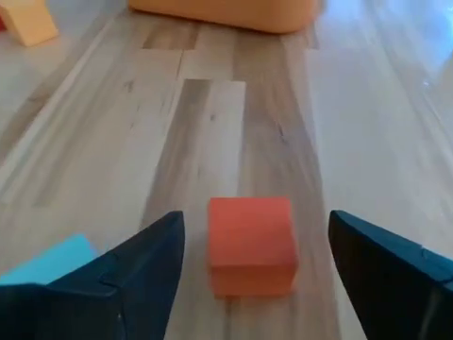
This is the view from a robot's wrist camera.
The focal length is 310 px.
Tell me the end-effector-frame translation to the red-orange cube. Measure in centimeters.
0.4 centimetres to the left, 0.5 centimetres down, 0.5 centimetres back
